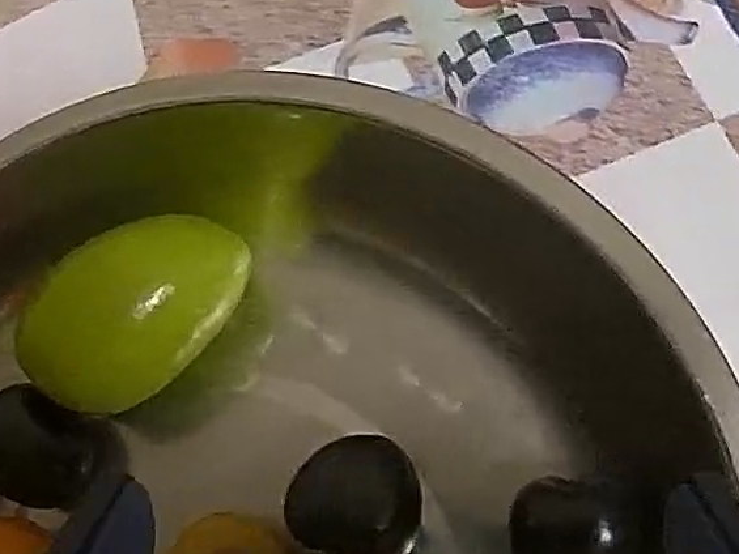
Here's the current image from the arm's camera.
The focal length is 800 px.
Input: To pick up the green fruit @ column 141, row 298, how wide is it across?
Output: around 0.035m
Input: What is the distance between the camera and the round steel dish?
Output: around 0.176m
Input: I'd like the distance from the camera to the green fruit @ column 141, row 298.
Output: around 0.158m
